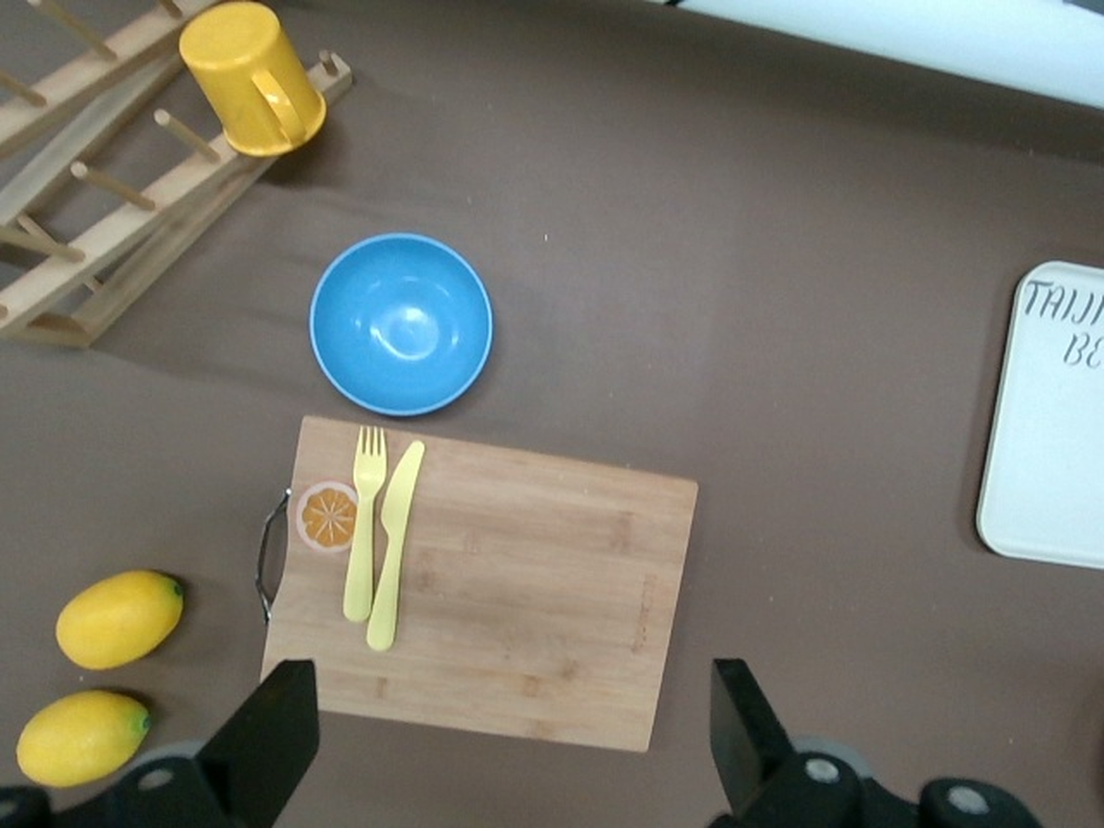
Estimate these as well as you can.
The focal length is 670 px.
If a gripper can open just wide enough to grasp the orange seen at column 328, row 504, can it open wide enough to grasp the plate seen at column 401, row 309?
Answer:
no
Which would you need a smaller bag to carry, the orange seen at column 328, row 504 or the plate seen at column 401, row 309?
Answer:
the orange
